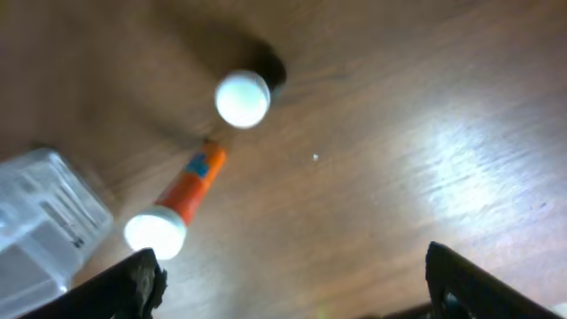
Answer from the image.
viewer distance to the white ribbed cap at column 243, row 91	16.1 cm
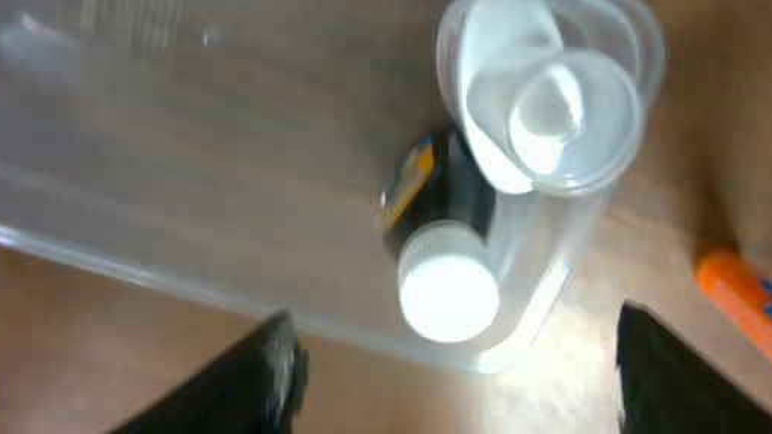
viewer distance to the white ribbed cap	14.3 cm
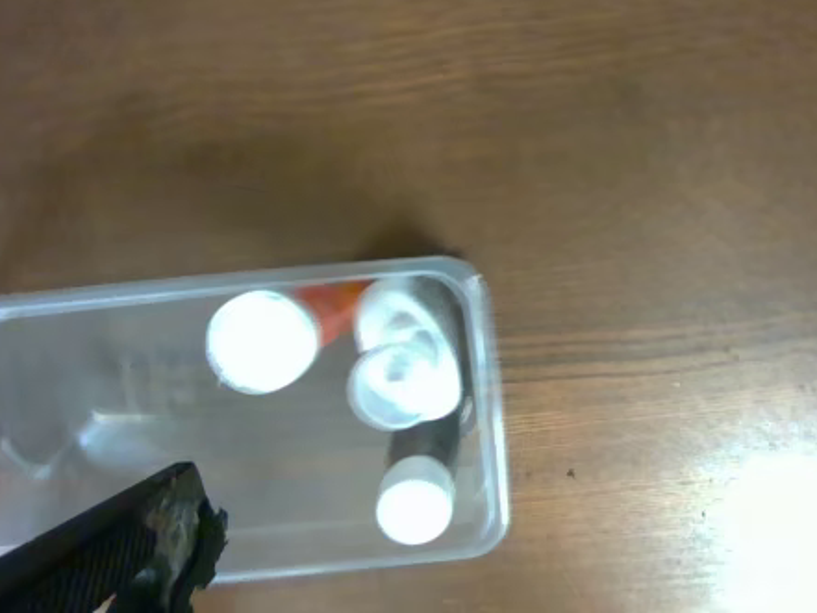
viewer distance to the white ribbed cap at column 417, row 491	24.0 cm
